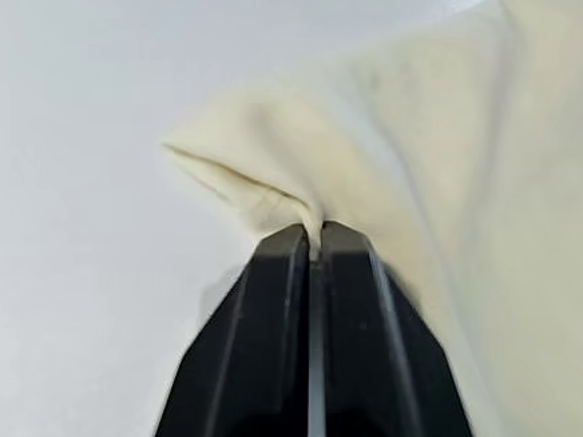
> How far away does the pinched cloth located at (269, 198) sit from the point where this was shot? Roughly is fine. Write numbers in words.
Ten centimetres.
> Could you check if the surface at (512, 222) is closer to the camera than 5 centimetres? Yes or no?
No.
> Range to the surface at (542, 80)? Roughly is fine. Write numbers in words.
Fourteen centimetres.
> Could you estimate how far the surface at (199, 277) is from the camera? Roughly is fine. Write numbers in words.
Ten centimetres.
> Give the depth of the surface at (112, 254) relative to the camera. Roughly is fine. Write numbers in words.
Ten centimetres.
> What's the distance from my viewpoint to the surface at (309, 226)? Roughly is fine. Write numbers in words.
Nine centimetres.
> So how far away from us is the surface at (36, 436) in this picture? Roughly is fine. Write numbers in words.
Eight centimetres.
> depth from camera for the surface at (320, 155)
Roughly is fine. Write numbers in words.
Eleven centimetres.
